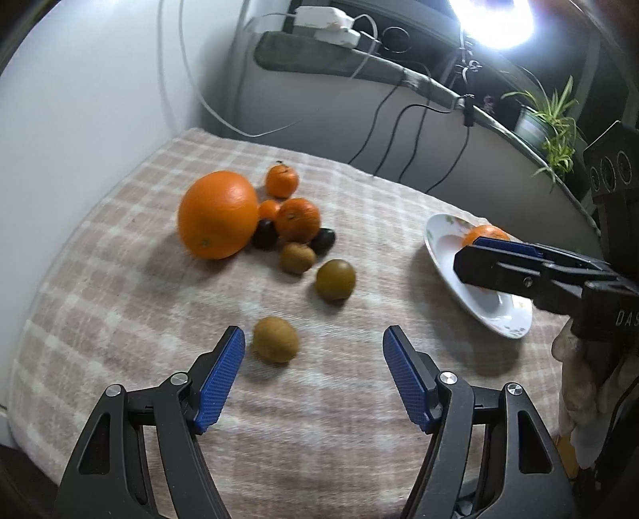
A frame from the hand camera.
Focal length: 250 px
Input: With a gradient filter shading the upper part of the frame, which of the large orange located at (x=218, y=208) or the small tan fruit located at (x=276, y=341) receives heavier shading?
Output: the large orange
Input: Is the right half of the image free of the part of the white flowered plate located at (x=507, y=314)?
Output: no
Input: Does the large orange located at (x=218, y=208) fall inside the right half of the frame?
Output: no
